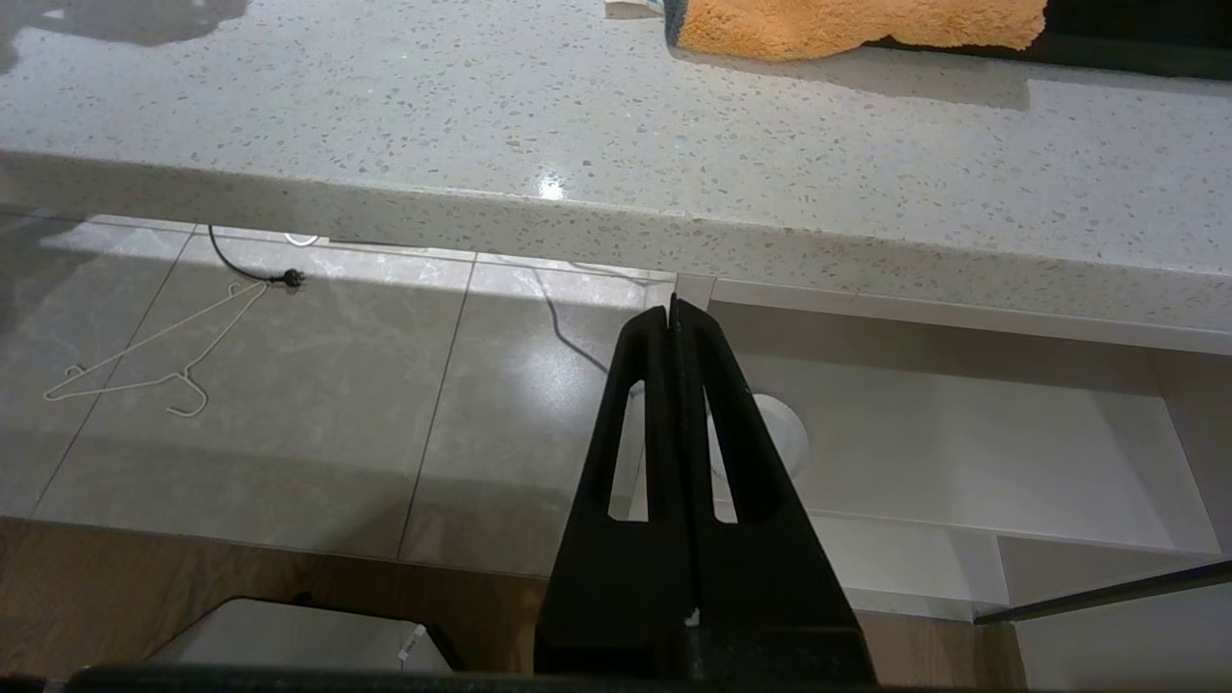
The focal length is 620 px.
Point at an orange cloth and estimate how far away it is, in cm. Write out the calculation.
Position in the image: (772, 30)
Opposite edges: (667, 30), (1041, 30)
Size in the image = 1041 - 667 = 374 px
Actual size: about 17.3 cm
Depth = focal length * actual size / size in the image = 620 * 17.3 / 374 = 28.7 cm
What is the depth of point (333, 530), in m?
1.050
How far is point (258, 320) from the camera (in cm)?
123.7
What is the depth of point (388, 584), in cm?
100.7
